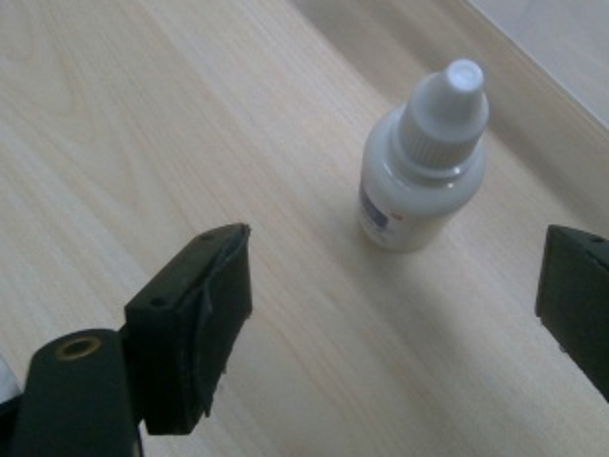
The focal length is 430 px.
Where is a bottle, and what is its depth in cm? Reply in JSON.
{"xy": [424, 170], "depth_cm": 9.4}
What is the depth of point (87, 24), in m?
0.171
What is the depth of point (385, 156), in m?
0.102
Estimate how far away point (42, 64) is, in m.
0.167
